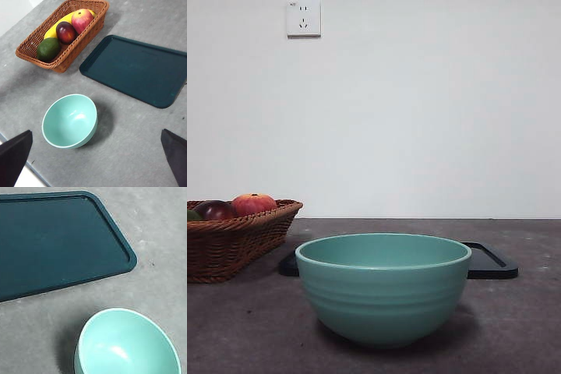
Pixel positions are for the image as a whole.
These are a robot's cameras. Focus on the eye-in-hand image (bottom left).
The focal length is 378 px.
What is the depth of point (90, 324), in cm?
41.0
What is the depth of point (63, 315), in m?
0.46
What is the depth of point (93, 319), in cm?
41.0
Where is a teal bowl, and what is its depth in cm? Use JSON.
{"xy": [128, 363], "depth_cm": 44.5}
